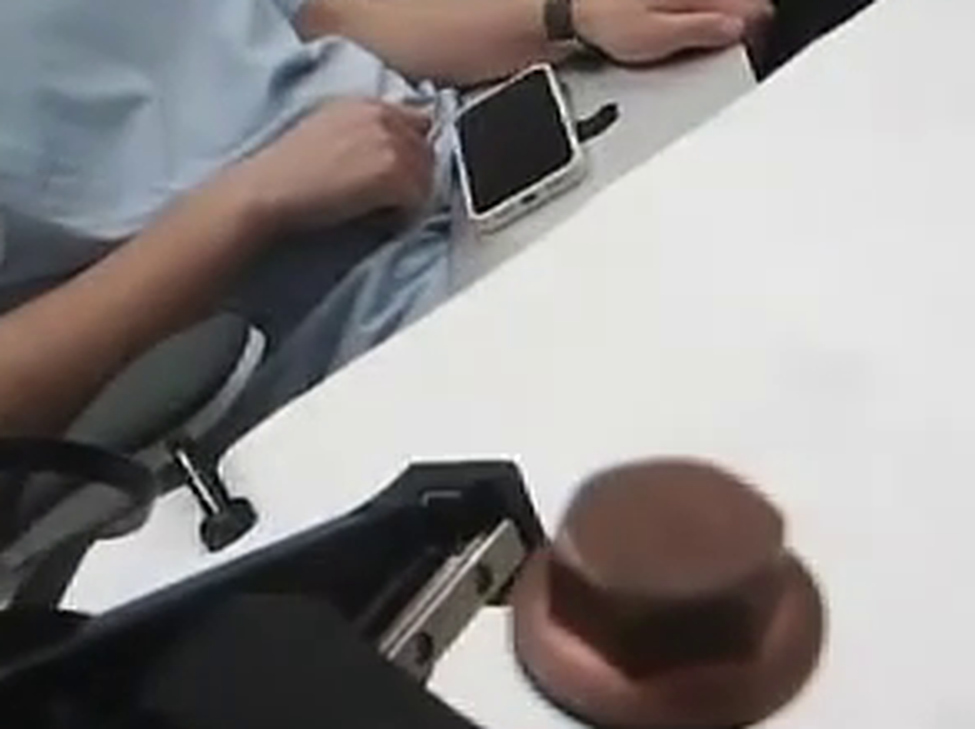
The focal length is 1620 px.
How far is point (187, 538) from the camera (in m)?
0.612
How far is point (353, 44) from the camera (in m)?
1.172
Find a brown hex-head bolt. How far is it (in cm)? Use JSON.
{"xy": [671, 614], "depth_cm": 9.7}
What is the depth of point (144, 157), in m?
1.052
